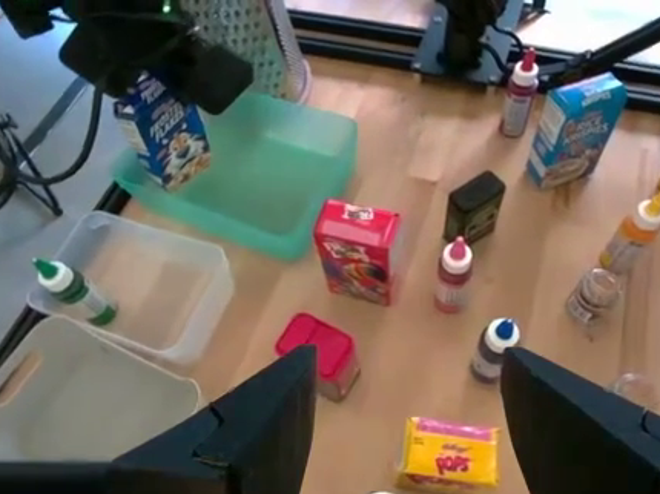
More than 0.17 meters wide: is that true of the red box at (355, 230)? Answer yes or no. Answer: no
